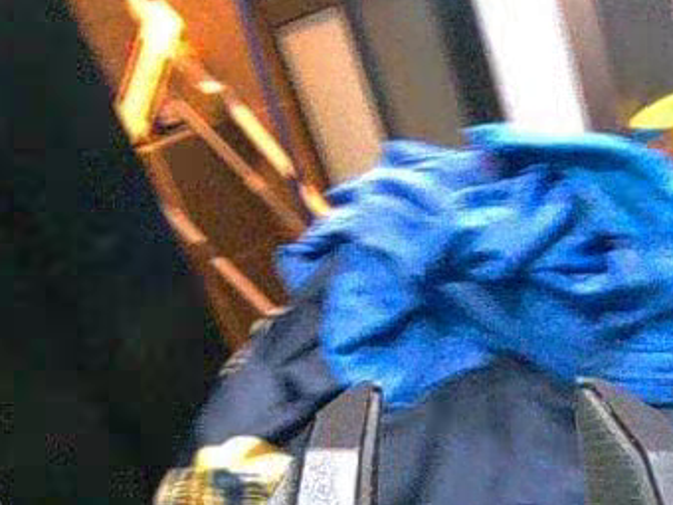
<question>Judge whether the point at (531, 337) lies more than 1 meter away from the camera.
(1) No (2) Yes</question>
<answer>1</answer>
